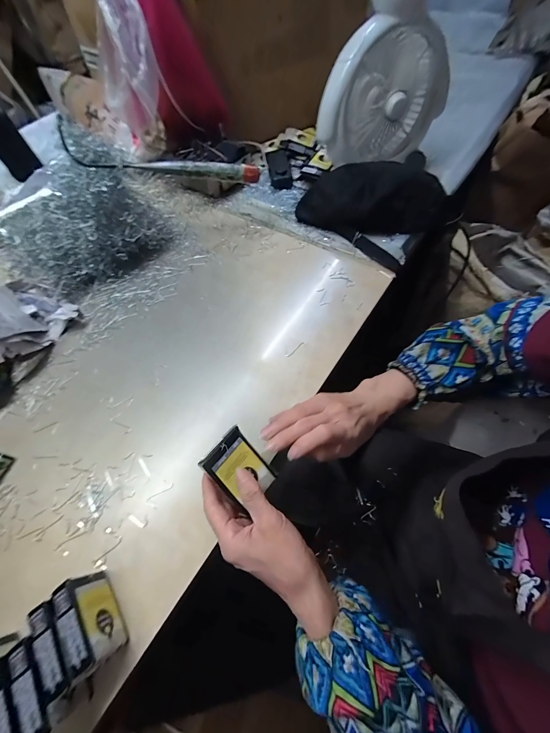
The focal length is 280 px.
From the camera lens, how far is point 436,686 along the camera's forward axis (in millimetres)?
276

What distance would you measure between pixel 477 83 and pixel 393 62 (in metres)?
0.512

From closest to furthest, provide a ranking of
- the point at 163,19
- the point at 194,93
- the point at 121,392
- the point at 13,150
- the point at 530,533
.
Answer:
1. the point at 530,533
2. the point at 121,392
3. the point at 163,19
4. the point at 194,93
5. the point at 13,150

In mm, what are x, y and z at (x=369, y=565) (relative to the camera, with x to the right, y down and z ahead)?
(151, 319, 448)

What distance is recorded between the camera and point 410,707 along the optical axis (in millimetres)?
206

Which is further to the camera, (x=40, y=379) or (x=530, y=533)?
(x=40, y=379)

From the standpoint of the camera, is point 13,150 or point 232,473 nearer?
point 232,473

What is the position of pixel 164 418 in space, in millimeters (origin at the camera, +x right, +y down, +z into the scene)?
(-158, 74, 399)

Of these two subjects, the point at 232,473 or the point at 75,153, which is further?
the point at 75,153

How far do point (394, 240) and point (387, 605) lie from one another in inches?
23.17

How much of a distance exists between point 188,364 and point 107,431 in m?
0.146

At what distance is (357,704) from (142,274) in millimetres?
621

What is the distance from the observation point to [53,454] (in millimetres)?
383

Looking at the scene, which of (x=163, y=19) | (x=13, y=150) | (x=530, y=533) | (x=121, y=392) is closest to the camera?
(x=530, y=533)

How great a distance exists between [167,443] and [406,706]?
0.332 metres

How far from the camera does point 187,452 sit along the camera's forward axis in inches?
14.62

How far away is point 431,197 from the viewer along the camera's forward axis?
0.464 metres

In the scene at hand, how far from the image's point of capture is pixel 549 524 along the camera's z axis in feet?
0.810

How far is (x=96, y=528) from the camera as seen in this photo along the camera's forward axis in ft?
1.101

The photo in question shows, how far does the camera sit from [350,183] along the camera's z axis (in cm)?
49.3

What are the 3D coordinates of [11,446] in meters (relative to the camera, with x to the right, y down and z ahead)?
(-0.371, 0.113, 0.393)

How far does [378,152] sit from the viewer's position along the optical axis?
62.9 cm

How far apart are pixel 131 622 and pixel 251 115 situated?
3.331ft
